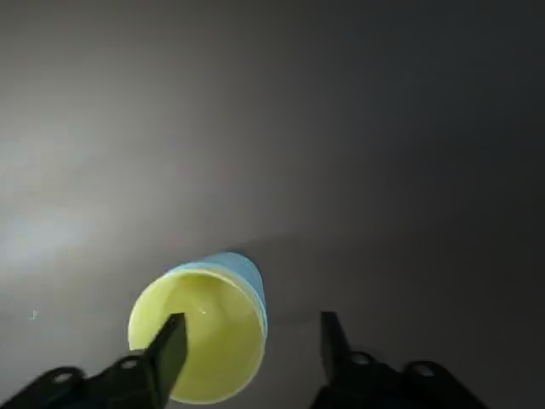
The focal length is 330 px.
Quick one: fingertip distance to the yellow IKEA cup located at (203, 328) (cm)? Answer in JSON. {"answer_cm": 8.3}
